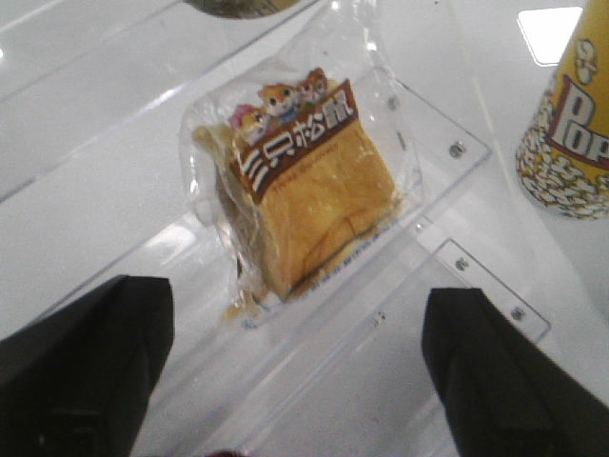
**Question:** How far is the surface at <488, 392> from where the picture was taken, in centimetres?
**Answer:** 7.5 centimetres.

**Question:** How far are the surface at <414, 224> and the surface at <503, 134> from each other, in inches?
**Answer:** 4.7 inches.

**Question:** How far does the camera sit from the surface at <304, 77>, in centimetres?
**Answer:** 18.4 centimetres.

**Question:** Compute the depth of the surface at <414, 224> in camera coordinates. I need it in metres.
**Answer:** 0.356 metres.

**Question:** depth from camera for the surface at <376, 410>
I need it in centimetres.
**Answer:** 29.2 centimetres.

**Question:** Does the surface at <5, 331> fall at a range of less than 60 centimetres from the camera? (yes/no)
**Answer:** Yes.

